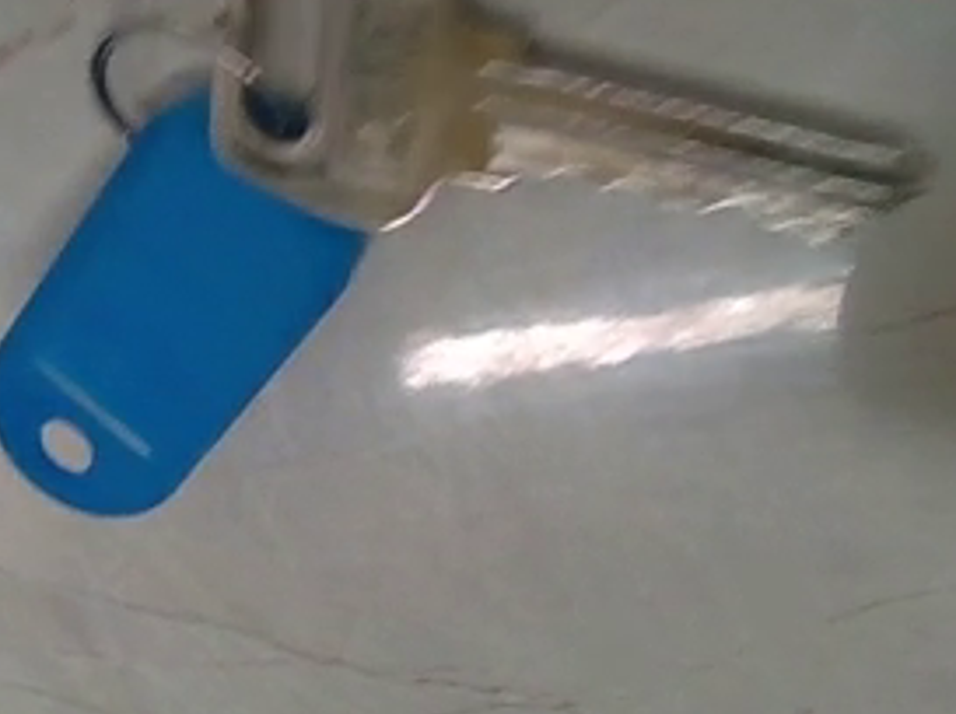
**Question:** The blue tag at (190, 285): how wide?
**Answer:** Maybe 22 millimetres.

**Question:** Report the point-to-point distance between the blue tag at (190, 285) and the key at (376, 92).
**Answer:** Best guess: 26 millimetres.

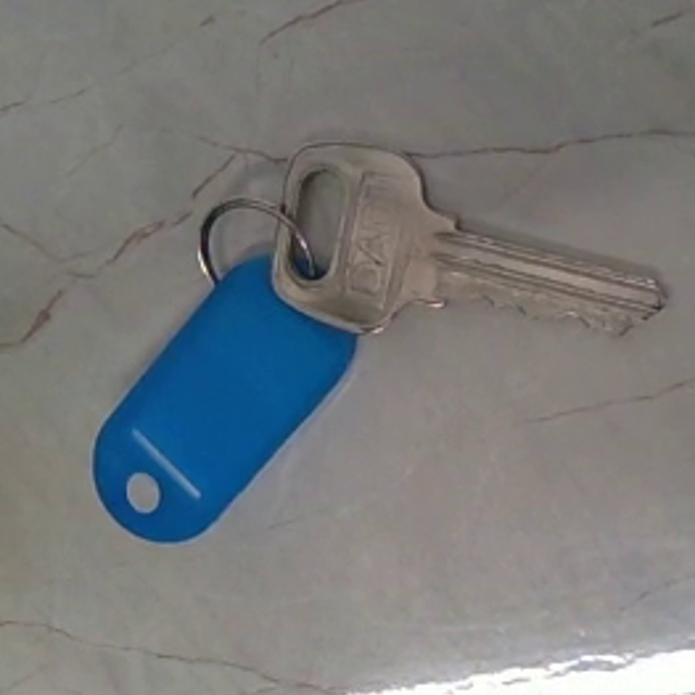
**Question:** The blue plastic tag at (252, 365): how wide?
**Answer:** Maybe 21 millimetres.

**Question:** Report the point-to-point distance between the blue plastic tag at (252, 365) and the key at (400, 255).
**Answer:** Best guess: 26 millimetres.

